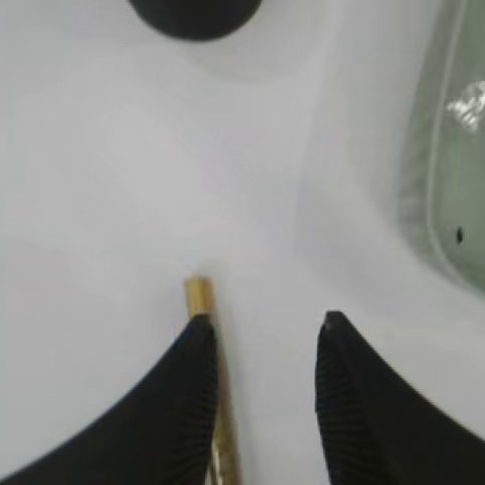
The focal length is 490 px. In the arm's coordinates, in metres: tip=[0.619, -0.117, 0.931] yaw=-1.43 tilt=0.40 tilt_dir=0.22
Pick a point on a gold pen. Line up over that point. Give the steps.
Gold pen: pixel (199, 294)
Where the gripper would land: (267, 263)
Offset right in the image ≈ -0.034 m
Offset up in the image ≈ -0.014 m
Image right, in the arm's axes = (cos(yaw), sin(yaw)) = (cos(-1.43), sin(-1.43)) = (0.140, -0.990)
Image up, in the arm's axes = (-sin(yaw), cos(yaw)) = (0.990, 0.140)
Move = offset right * image right + offset up * image up = -0.034 * (0.140, -0.990) + (-0.014) * (0.990, 0.140) = (-0.019, 0.032) m
Target = tip + move = (0.619, -0.117) + (-0.019, 0.032) = (0.600, -0.085) m
Length of the move = sqrt((-0.019)^2 + 0.032^2) = 0.037 m
Lined up already (within 0.02 m)? 0.037 >= 0.02, so no
